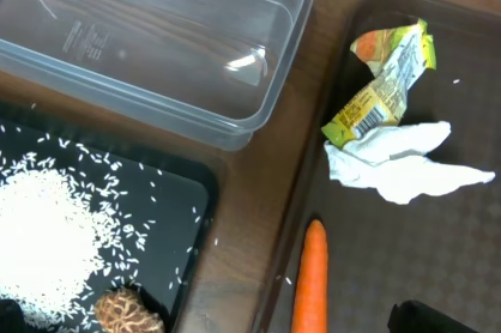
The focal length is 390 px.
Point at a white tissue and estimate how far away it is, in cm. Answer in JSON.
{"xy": [381, 163], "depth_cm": 32.6}
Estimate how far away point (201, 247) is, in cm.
34.7
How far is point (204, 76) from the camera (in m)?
0.378
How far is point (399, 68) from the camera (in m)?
0.332
